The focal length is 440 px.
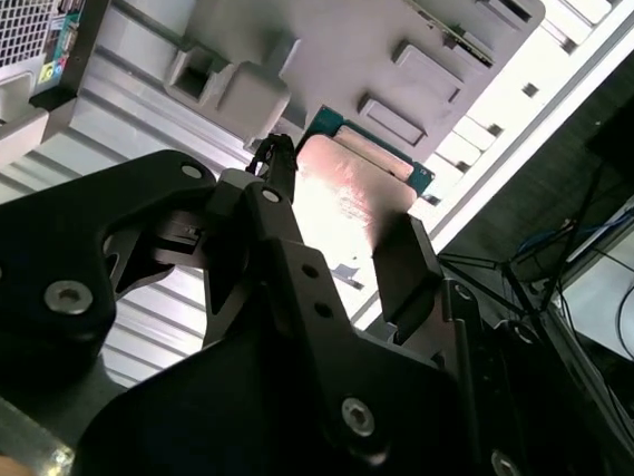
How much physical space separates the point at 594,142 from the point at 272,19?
121.1 centimetres

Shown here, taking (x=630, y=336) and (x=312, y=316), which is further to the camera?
(x=630, y=336)

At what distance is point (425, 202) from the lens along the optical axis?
40.8 centimetres

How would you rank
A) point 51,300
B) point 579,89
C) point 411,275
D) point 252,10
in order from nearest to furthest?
point 51,300 → point 411,275 → point 252,10 → point 579,89

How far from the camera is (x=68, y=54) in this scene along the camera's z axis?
32.1 cm

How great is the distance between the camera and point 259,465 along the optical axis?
0.201ft

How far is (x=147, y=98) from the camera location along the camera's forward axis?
0.361 m

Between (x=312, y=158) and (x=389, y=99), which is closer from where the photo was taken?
(x=312, y=158)

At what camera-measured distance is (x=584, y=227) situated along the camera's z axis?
1160 mm

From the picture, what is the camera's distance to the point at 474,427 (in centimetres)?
7.5

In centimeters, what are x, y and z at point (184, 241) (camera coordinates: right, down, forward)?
(-3.3, 0.1, 11.0)

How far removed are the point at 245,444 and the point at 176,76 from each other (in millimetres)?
297

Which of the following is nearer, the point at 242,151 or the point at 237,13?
the point at 237,13

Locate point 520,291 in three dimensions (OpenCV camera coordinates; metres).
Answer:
(0.558, 0.146, 1.211)

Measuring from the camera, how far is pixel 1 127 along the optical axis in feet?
0.891

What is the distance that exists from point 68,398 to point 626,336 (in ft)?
5.774

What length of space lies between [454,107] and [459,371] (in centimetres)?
30.5

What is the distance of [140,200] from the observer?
0.091 m

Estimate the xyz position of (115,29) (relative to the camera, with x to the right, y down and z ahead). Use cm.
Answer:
(-15.5, -16.0, 33.1)

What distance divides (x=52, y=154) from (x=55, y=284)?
1.267 ft

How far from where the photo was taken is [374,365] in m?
0.084

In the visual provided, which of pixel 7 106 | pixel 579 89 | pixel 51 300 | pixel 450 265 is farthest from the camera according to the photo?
pixel 450 265
